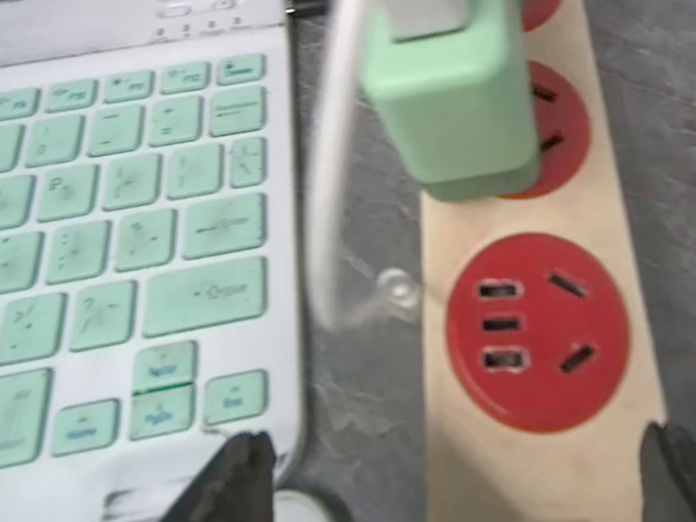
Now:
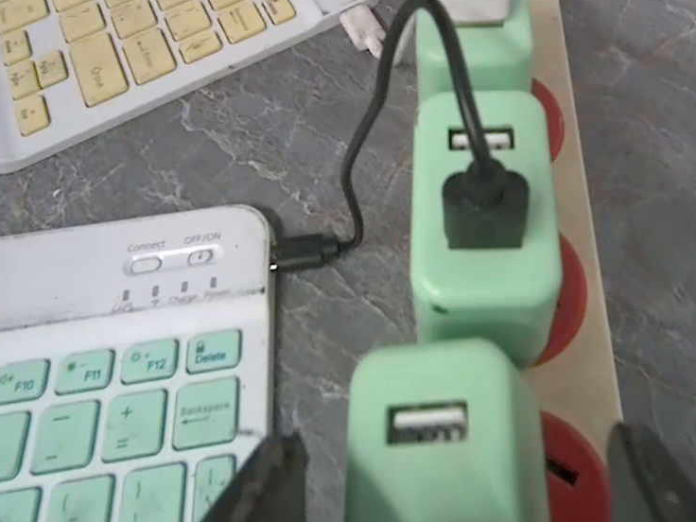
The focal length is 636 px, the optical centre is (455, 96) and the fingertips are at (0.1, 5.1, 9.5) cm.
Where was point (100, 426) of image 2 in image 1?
[146, 122]
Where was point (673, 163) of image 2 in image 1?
out of view
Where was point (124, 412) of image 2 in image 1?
[166, 111]
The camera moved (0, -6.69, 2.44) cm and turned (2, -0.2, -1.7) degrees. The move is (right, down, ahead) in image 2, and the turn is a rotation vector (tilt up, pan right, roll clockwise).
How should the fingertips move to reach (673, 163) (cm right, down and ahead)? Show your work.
Match in image 1: out of view, so can't triangulate
Estimated depth: about 20.9 cm
Right of the camera: about 7.2 cm
Down from the camera: about 2.0 cm
From the fingertips = (right, down, depth) - fingertips = (7.2, 2.0, 20.9) - (0.1, 5.1, 9.5) = (7.1, -3.1, 11.4) cm
Between the fingers? no
